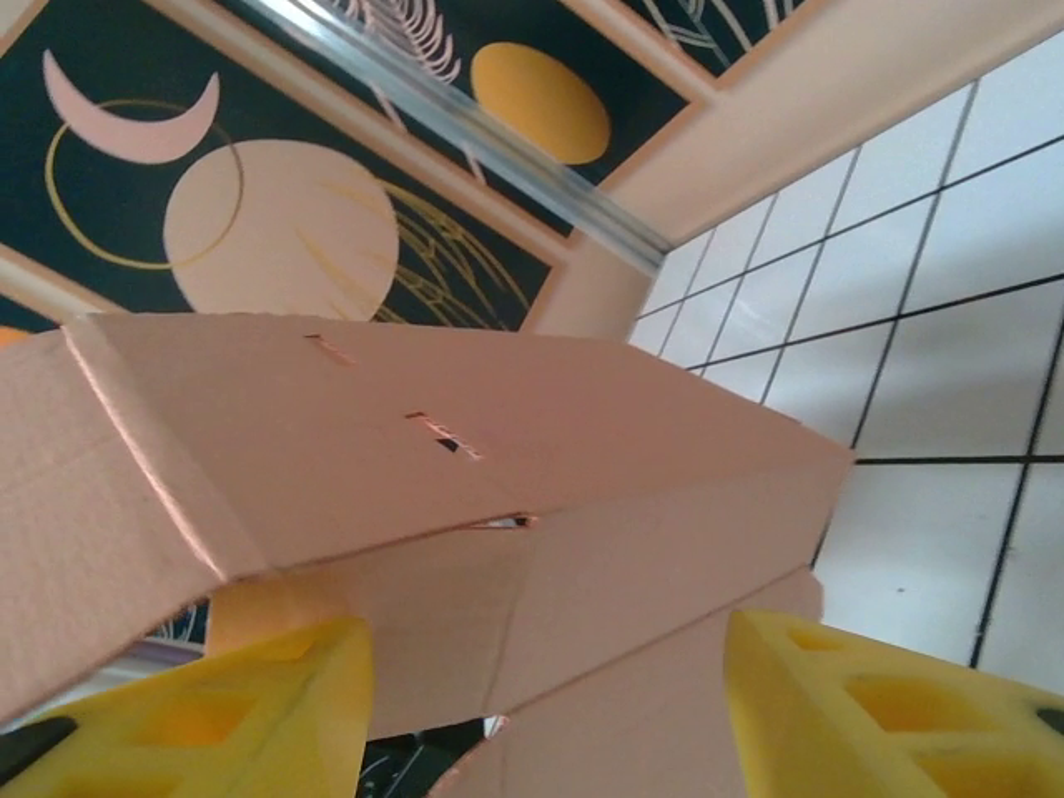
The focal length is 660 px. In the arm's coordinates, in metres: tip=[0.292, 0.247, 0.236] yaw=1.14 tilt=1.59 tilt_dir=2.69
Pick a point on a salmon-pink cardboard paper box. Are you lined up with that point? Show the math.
Salmon-pink cardboard paper box: pixel (549, 516)
Where the gripper would land, going straight down: (546, 648)
Offset right in the image ~ 0.008 m
Offset up in the image ~ 0.019 m
Image right, in the arm's axes = (cos(yaw), sin(yaw)) = (cos(1.14), sin(1.14)) = (0.418, 0.909)
Image up, in the arm's axes = (-sin(yaw), cos(yaw)) = (-0.909, 0.418)
Move = offset right * image right + offset up * image up = 0.008 * (0.418, 0.909) + 0.019 * (-0.909, 0.418) = (-0.014, 0.015) m
Target = tip + move = (0.292, 0.247) + (-0.014, 0.015) = (0.278, 0.262) m
Length of the move = sqrt((-0.014)**2 + 0.015**2) = 0.021 m
Lined up (within 0.02 m)? 0.021 >= 0.02, so no
